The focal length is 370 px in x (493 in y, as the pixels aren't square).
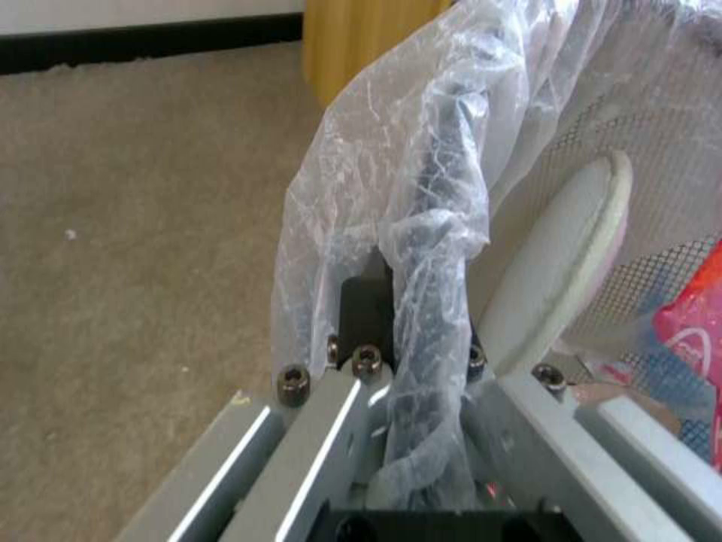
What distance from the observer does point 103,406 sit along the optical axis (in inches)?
16.27

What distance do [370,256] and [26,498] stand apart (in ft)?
1.392

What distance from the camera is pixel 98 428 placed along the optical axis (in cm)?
39.8

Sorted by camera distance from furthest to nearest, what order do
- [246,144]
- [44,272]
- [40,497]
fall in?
[246,144], [44,272], [40,497]

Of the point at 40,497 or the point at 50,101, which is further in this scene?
the point at 50,101

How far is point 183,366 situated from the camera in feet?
1.472

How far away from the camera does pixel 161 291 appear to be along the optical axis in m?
0.498

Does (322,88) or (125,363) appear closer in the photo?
(125,363)

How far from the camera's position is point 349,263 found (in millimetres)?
142

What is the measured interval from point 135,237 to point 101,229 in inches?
2.16

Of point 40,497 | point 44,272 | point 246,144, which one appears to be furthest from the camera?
point 246,144

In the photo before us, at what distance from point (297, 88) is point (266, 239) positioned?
1.261ft

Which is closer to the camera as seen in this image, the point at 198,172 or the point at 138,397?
the point at 138,397

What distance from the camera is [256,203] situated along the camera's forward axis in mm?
622

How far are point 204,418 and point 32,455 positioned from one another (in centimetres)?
16.8

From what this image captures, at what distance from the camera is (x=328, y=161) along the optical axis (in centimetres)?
15.3

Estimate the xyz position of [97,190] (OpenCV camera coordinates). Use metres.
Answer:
(-0.416, -0.098, 0.575)

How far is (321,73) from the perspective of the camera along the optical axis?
31.39 inches

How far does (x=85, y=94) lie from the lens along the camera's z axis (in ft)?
2.240

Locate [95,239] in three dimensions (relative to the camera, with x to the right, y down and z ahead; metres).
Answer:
(-0.388, -0.038, 0.533)

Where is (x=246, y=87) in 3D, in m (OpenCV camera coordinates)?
(-0.251, -0.308, 0.807)

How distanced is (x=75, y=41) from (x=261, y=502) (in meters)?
0.885

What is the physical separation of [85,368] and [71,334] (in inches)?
1.88
